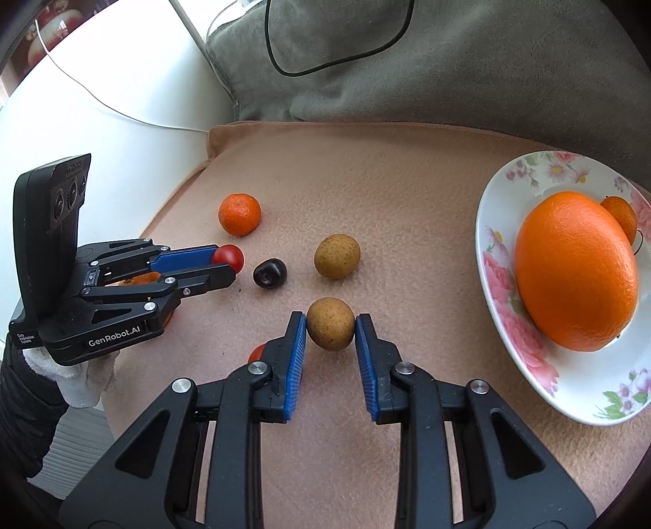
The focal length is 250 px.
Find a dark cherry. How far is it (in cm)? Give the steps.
Position in the image: (269, 274)
Opposite edges: (255, 282), (285, 266)
Apparent size = sqrt((285 - 255)^2 + (282 - 266)^2) = 34 px
Actual size: about 2.4 cm
Depth = focal length * actual size / apparent size = 250 * 2.4 / 34 = 17.6 cm
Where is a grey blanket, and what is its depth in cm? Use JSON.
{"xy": [471, 74], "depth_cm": 12.3}
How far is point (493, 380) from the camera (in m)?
0.094
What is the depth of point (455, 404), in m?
0.062
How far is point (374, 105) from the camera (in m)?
0.206
